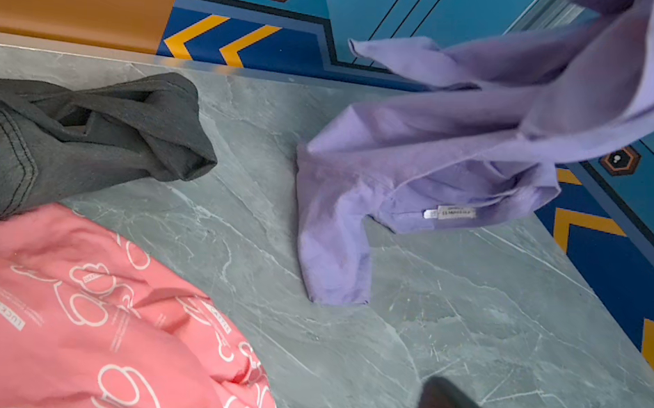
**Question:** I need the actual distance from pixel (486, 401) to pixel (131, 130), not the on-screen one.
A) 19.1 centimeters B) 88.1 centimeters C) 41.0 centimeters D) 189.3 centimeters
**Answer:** C

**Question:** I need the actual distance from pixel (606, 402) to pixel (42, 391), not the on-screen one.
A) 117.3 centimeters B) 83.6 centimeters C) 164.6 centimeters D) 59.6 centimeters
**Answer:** D

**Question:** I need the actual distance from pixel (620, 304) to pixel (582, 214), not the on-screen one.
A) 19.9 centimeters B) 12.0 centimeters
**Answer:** B

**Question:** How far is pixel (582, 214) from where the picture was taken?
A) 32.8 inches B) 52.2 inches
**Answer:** A

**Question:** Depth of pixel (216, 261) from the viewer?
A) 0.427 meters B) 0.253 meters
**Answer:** A

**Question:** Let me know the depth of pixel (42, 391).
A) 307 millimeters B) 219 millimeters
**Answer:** B

